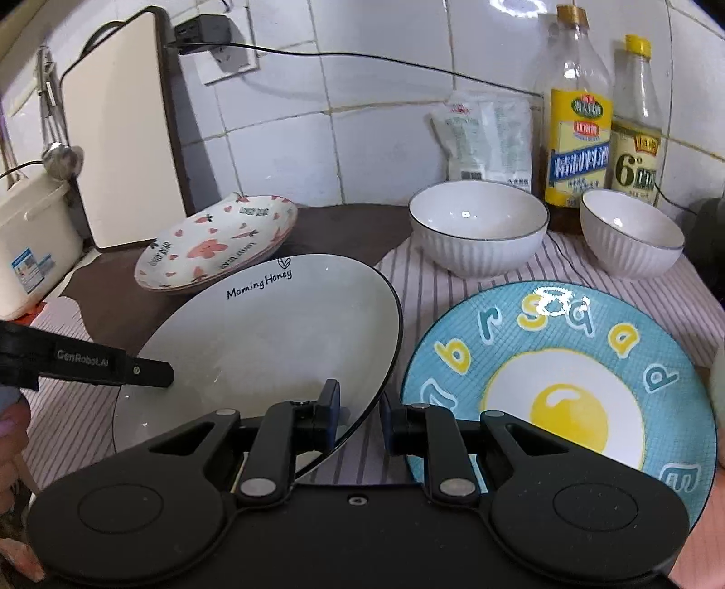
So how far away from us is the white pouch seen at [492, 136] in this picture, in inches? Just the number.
11.8

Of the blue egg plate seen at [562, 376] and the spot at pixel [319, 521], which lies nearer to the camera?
spot at pixel [319, 521]

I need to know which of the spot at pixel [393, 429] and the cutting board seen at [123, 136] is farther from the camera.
cutting board seen at [123, 136]

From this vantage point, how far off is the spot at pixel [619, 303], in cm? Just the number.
17.8

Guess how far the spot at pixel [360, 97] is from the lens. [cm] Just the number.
32.3

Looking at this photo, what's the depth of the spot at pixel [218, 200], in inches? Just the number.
17.6

